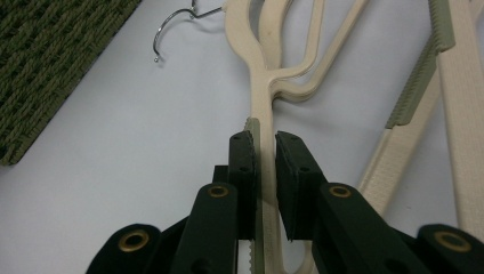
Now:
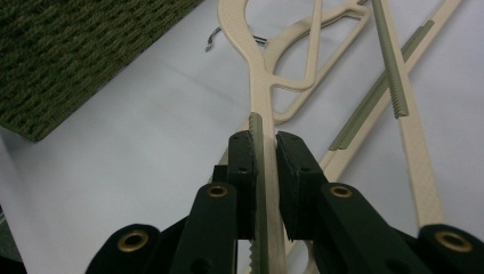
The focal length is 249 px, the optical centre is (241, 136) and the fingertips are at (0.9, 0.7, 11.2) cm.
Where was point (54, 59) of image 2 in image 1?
[1, 63]
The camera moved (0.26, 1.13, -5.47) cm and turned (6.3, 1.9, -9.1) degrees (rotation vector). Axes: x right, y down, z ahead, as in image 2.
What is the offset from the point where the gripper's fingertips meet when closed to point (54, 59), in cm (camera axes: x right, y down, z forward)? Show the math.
Match in image 1: (1, 63)
Lens distortion: small
Without the rotation = (1, 63) rotated by (-6.3, -1.9, 9.1) degrees = (6, 53)
Parallax in x = 6 − 54 = -48 px
Pixels from centre = 6 − 241 = -235 px
Depth = (focal length × move right − pixels from centre × move ahead) / parallax = (249 × 0.26 − (-235) × (-5.47)) / (-48) = (64.74 − 1285.45) / (-48) = -1220.71 / (-48) = 25.4 cm
Right of the camera ≈ -19.3 cm
Down from the camera ≈ -7.9 cm
Offset = (right, down, depth) − fingertips = (-19.3, -7.9, 25.4) − (0.9, 0.7, 11.2) = (-20.2, -8.6, 14.2) cm
Would the fingertips close on that exact spot? no
